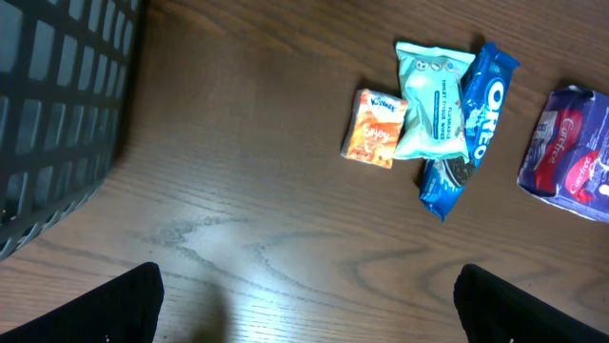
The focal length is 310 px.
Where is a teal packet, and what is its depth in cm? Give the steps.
Pixel: (434, 67)
Edges: (432, 158), (435, 48)
Apparent span = sqrt((435 - 432)^2 + (158 - 48)^2) = 110 px
Actual span: about 11.6 cm
Depth = focal length * actual span / apparent span = 310 * 11.6 / 110 = 32.7 cm
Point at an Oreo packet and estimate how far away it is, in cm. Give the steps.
Pixel: (487, 79)
Edges: (431, 212), (502, 53)
Apparent span = sqrt((502 - 431)^2 + (212 - 53)^2) = 174 px
Actual span: about 18.7 cm
Depth = focal length * actual span / apparent span = 310 * 18.7 / 174 = 33.3 cm
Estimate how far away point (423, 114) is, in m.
0.314
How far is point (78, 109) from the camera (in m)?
0.186
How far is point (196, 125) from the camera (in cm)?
31.3
